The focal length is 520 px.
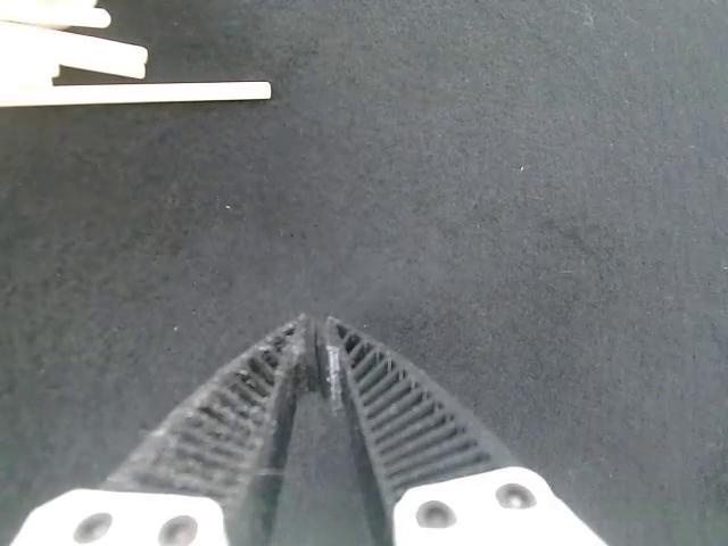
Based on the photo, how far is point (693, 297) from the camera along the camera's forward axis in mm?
209

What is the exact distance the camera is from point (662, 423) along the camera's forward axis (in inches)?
7.53

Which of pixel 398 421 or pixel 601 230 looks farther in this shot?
pixel 601 230

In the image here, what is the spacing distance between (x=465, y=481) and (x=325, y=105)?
0.477ft

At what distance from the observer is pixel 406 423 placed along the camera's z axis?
99 millimetres

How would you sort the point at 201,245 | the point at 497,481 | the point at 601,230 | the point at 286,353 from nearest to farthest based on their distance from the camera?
the point at 497,481
the point at 286,353
the point at 201,245
the point at 601,230

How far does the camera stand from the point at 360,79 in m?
0.20

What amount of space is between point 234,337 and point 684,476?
16.9 centimetres

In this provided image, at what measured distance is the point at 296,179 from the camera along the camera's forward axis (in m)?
0.18

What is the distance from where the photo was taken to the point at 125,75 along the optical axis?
0.17m

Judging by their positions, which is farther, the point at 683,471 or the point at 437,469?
the point at 683,471

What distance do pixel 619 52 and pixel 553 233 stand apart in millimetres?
98

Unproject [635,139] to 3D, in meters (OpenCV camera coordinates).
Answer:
(0.118, -0.054, 0.221)

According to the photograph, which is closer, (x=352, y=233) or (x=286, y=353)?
(x=286, y=353)

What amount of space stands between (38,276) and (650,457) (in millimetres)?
213

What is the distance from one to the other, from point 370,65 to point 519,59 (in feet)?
0.22

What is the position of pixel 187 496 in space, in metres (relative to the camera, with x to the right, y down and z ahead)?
(-0.027, 0.036, 0.082)

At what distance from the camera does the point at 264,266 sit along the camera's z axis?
0.17m

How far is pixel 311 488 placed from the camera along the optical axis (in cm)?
15.7

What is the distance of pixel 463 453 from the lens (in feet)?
0.30

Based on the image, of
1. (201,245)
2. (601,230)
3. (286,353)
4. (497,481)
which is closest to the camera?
(497,481)

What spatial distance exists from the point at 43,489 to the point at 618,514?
18.2 centimetres

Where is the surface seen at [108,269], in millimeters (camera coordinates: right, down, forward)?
(-76, 1, 159)
